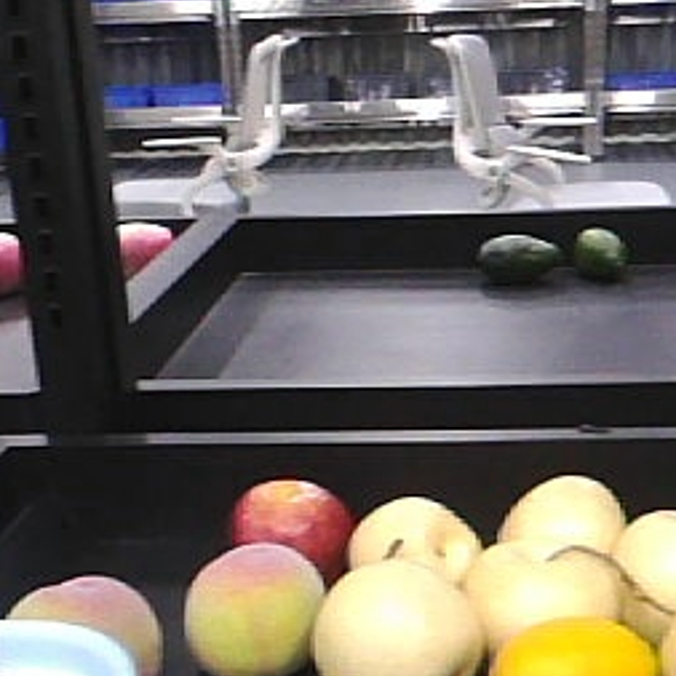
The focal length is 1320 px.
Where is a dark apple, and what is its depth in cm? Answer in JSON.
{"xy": [292, 514], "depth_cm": 77.0}
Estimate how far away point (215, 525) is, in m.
0.891
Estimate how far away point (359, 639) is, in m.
0.635
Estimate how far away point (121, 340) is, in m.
0.938
